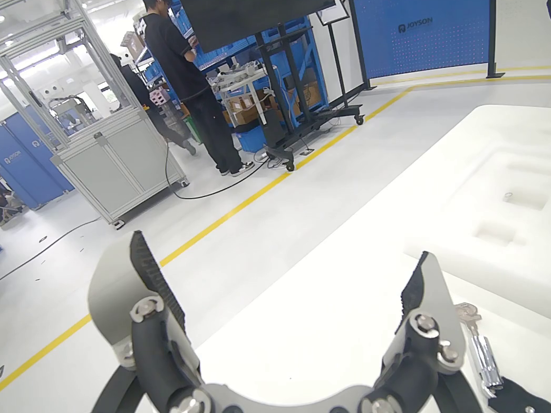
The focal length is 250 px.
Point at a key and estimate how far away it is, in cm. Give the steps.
Position in the image: (468, 313)
Endpoints: (462, 303), (478, 331)
Apparent size = √((478 − 462)² + (331 − 303)²) = 32 px
Physical size ≈ 3.5 cm
Depth = focal length × physical size ÷ apparent size = 250 × 3.5 ÷ 32 = 27.3 cm
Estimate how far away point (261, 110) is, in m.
2.540
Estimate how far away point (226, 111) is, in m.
3.372
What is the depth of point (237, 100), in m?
2.910
